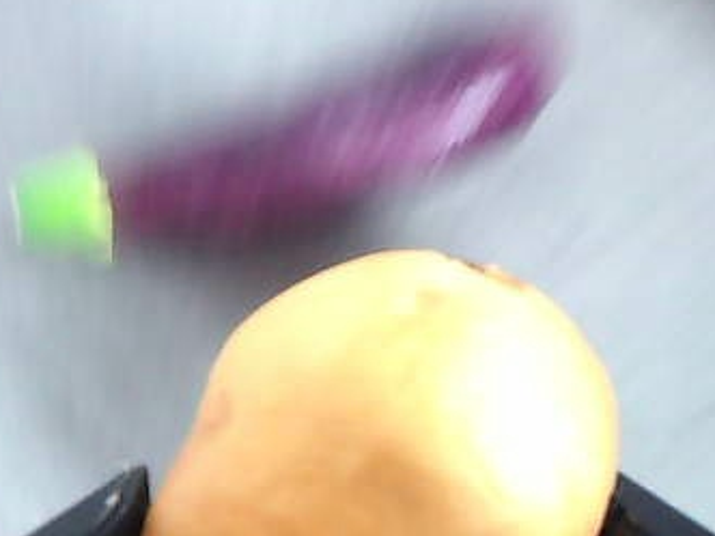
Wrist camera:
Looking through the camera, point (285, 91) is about 35.9 cm away.
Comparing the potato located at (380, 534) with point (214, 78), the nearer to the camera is the potato located at (380, 534).
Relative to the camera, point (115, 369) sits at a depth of 33.1 cm.
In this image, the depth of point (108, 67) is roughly 37.3 cm.
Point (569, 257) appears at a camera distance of 32.2 cm.
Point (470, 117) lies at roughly 30.6 cm from the camera.
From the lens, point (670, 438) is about 29.7 cm away.
